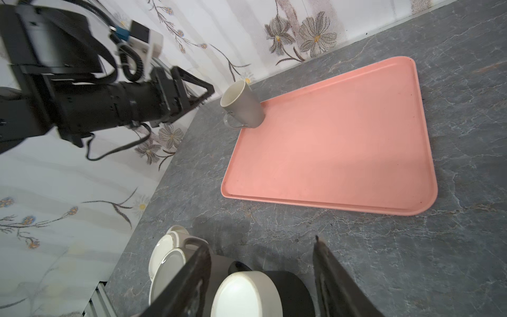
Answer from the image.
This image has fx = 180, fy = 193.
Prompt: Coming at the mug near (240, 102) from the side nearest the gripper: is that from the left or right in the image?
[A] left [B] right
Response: [B] right

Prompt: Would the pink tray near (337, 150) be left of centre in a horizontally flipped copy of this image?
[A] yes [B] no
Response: [A] yes

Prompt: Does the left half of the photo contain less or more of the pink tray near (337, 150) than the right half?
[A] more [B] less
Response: [B] less

